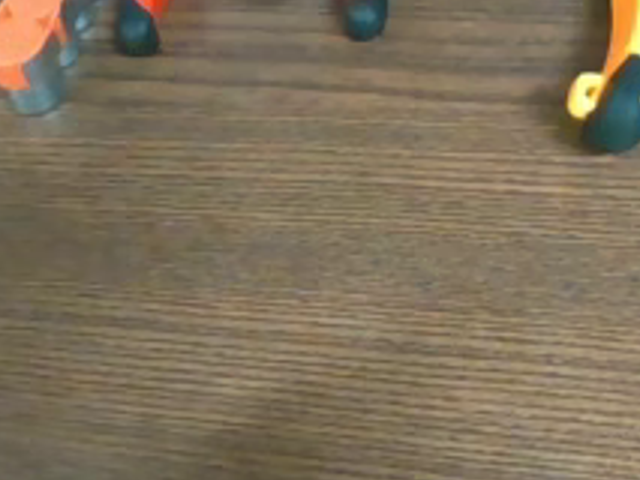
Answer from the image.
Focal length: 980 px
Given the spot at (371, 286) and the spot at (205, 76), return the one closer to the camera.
the spot at (371, 286)
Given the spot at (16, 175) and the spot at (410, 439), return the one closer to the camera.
the spot at (410, 439)
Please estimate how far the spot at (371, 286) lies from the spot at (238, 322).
approx. 3.2 cm
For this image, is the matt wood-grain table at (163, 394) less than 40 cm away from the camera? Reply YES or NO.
YES
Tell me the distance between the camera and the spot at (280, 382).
approx. 21.6 cm
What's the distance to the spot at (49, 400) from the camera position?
approx. 21.8 cm
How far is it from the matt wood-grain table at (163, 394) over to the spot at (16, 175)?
approx. 8.0 cm
